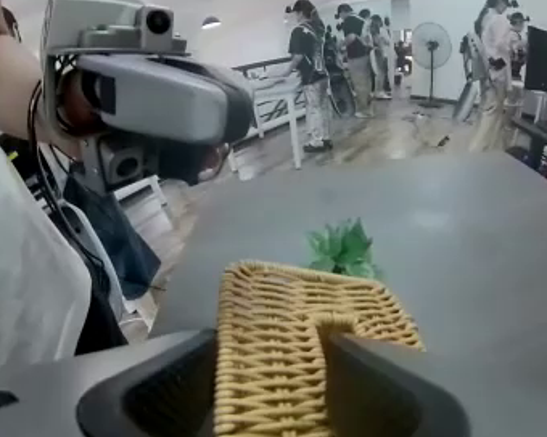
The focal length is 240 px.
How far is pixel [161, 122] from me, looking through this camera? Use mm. ~107 millimeters
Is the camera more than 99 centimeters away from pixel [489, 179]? no
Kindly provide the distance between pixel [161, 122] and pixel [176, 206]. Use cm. ~242.7 centimeters
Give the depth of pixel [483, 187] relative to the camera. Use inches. ~16.5 inches
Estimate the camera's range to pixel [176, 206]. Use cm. ~234.7 centimeters
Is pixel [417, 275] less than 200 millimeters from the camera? no
